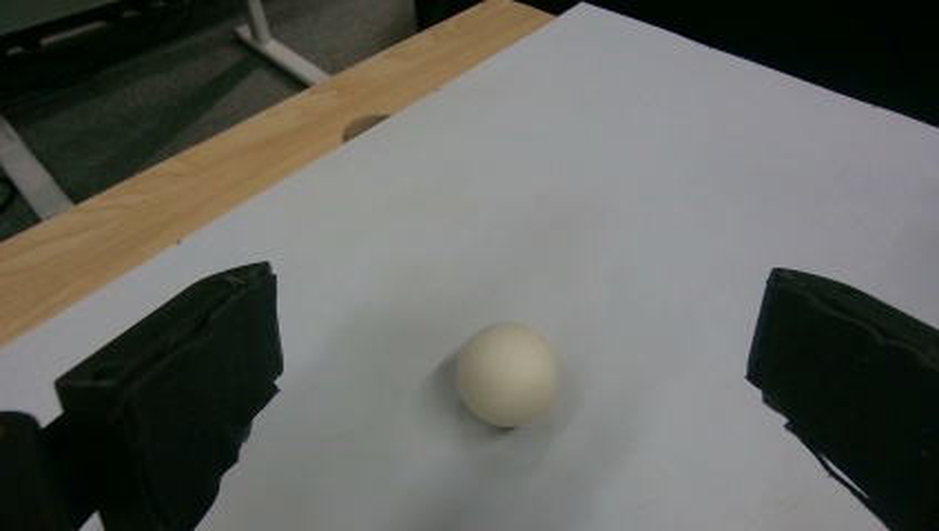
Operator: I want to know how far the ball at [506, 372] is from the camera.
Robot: around 17.1 centimeters
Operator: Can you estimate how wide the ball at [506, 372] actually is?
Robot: around 3.8 centimeters
